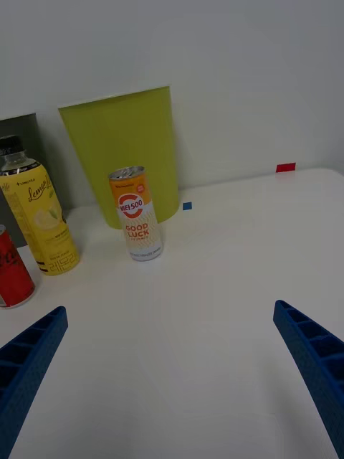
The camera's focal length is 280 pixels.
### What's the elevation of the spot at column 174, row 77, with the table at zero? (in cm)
24 centimetres

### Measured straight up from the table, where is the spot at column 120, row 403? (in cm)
0 centimetres

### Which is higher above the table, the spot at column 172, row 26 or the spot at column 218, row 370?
The spot at column 172, row 26

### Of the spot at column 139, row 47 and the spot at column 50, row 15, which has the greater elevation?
The spot at column 50, row 15

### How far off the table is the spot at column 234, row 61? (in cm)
25 centimetres

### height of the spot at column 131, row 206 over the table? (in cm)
9 centimetres

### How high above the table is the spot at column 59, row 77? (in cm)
28 centimetres

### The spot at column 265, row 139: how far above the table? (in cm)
8 centimetres

